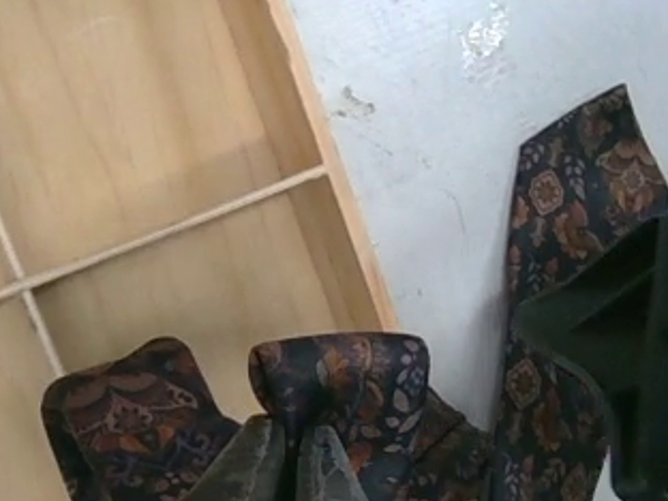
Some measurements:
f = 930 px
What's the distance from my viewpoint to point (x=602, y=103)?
about 41.5 cm
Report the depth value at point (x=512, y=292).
about 38.9 cm
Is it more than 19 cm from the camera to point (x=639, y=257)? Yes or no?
yes
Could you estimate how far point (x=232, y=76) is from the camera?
about 35.9 cm
